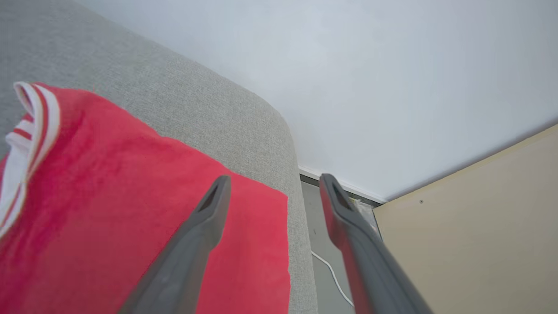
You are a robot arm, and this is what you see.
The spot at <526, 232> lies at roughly 529 millimeters from the camera.
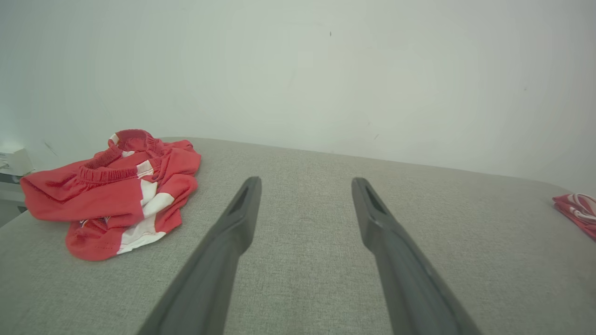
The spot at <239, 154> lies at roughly 423 millimeters from the camera.
